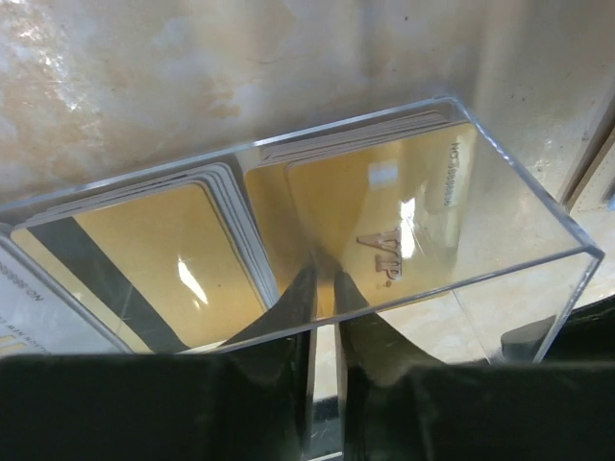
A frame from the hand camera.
Query: Tell me how far into the scene pixel x=329, y=69 sits, measured from the camera. I need it in inches.
Result: 4.2 inches
Query: Report the depth value at pixel x=29, y=109. I need it in inches.
Result: 4.0 inches
Query: For this image, determine the depth of pixel x=391, y=205. I need it in inches.
Result: 5.0 inches
Query: How far does the camera sit from pixel x=66, y=272? I need it in inches.
Result: 5.2 inches
Query: am i right that pixel x=392, y=66 is further from camera than pixel x=461, y=332
Result: no
Query: I want to know how far pixel x=181, y=229 is from the camera. I need it in inches.
Result: 5.0 inches
